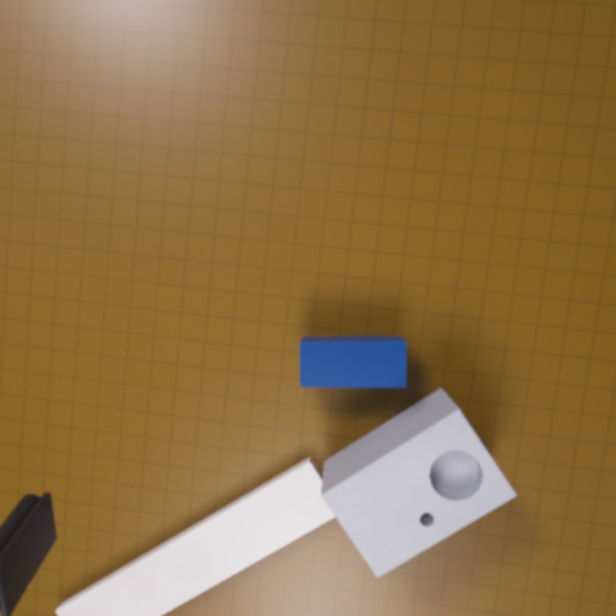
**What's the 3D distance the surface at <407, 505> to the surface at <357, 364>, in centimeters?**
6.7 cm

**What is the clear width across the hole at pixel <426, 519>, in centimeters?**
0.6 cm

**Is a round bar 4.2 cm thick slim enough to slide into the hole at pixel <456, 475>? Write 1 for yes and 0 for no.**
0

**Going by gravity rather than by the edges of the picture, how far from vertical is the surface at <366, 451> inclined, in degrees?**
0°

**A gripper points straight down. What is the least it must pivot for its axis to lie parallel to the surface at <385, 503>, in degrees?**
90°

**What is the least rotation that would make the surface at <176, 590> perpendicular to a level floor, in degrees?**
90°

